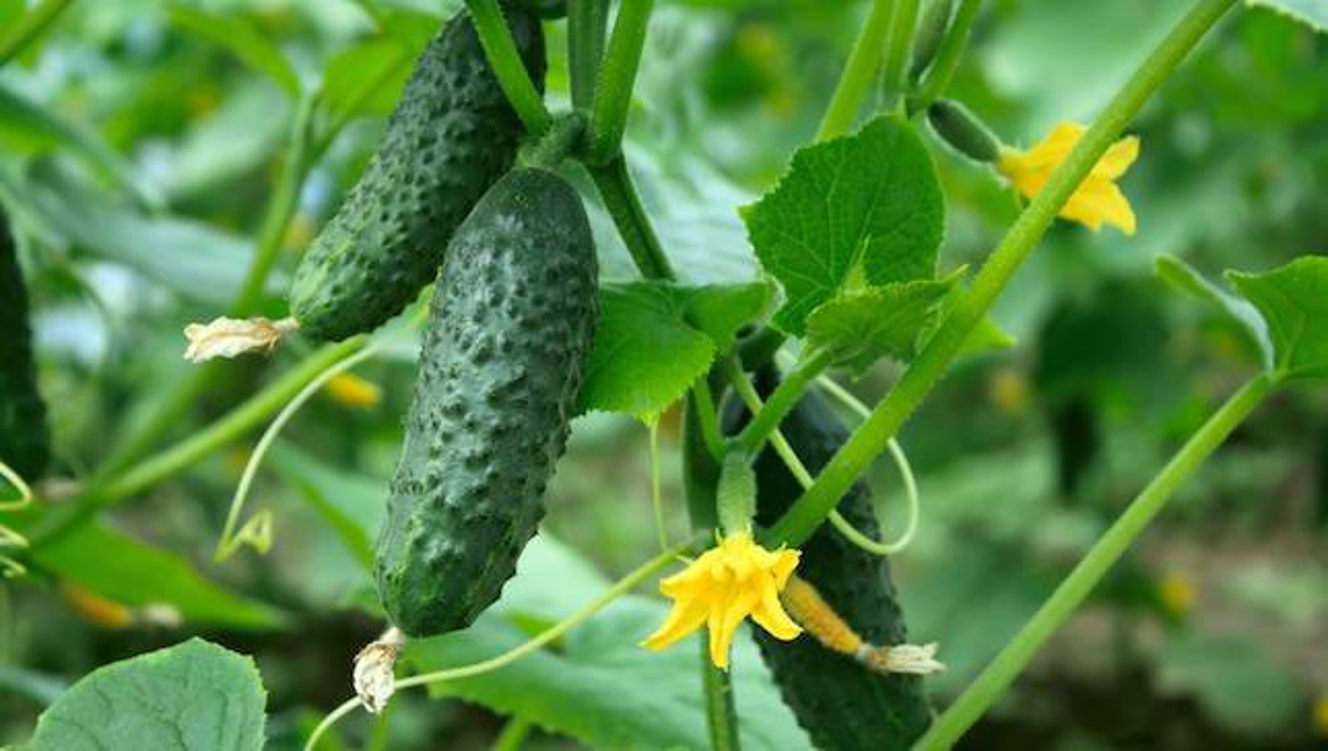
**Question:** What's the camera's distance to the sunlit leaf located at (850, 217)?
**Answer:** ~67.4 cm

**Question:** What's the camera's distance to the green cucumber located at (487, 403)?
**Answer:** ~64.4 cm

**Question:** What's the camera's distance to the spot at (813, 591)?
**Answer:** ~70.9 cm

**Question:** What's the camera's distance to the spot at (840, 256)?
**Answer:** ~68.0 cm

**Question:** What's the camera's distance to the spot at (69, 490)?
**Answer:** ~93.2 cm

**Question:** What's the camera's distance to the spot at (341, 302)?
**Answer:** ~67.7 cm

